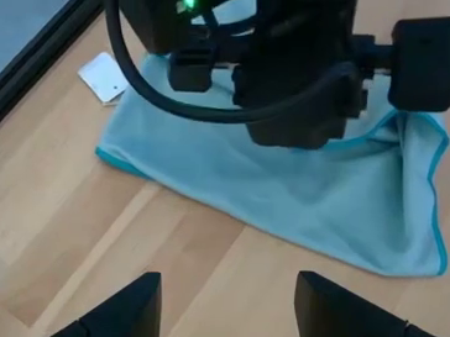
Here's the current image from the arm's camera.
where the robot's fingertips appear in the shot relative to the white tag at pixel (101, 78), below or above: Below.
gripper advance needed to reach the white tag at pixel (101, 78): 30.1 cm.
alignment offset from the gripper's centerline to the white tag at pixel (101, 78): 9.7 cm to the left / 5.5 cm up.
